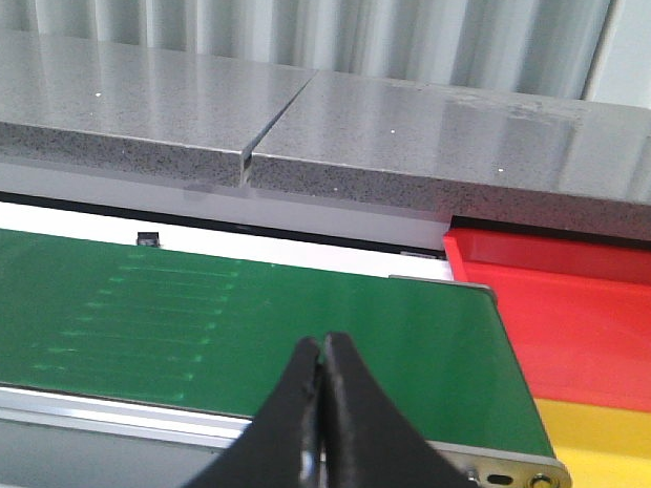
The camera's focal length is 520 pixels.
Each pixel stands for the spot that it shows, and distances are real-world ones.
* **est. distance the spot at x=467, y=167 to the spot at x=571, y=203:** 4.2 inches.
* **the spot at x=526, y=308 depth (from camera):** 19.3 inches.
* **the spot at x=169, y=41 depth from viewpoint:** 42.5 inches.
